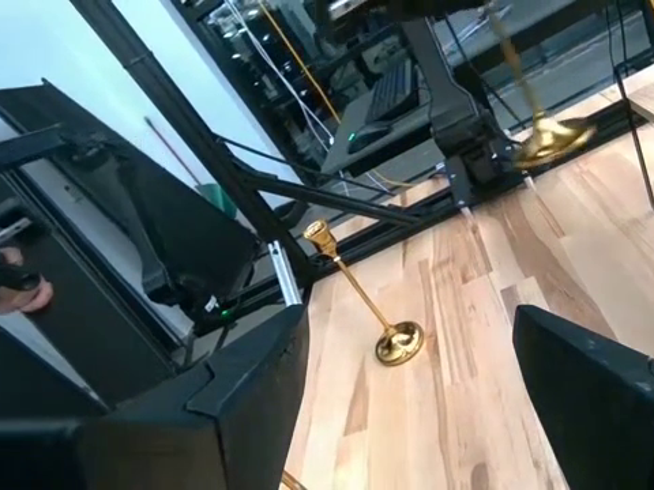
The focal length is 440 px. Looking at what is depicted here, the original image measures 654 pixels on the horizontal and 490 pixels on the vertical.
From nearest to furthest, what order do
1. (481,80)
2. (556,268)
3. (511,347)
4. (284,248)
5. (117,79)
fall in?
(511,347), (556,268), (284,248), (481,80), (117,79)

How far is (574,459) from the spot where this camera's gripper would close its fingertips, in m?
0.044

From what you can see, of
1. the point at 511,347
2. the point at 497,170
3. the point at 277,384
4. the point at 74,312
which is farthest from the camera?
the point at 74,312

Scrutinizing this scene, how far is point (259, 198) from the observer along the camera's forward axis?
0.744 metres

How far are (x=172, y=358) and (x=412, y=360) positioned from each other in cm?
274.4

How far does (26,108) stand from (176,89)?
2529mm

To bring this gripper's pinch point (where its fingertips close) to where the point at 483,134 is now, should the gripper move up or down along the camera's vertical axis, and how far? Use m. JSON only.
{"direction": "up", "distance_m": 0.184}

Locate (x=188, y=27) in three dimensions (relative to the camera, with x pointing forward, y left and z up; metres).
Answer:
(3.439, 1.030, 1.639)

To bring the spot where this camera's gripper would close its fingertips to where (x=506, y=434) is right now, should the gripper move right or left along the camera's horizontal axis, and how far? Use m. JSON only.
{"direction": "right", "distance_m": 0.135}

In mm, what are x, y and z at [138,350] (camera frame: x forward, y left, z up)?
(2812, 1133, -641)

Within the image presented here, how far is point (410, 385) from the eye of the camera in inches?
19.12

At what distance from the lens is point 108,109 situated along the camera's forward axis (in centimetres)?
318.7

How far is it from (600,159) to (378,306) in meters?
0.388

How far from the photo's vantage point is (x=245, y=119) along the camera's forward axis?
3641 mm

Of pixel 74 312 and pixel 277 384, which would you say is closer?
pixel 277 384

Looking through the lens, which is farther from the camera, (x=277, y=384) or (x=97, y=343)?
(x=97, y=343)

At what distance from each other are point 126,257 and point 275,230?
2.505 m

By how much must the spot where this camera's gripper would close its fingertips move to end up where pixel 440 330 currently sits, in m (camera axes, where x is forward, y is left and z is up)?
(0.419, -0.116, -0.086)

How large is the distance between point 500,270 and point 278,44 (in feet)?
11.390

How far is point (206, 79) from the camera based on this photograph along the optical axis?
348.9 centimetres

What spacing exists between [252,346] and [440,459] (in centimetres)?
38.0

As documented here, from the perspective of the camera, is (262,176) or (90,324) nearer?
(262,176)

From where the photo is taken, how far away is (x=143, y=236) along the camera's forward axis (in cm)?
84.0

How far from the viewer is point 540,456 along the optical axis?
34.0cm

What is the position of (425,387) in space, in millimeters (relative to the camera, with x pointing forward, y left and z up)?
(471, -109, -155)

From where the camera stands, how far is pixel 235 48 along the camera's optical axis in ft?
11.689

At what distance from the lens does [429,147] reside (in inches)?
39.82
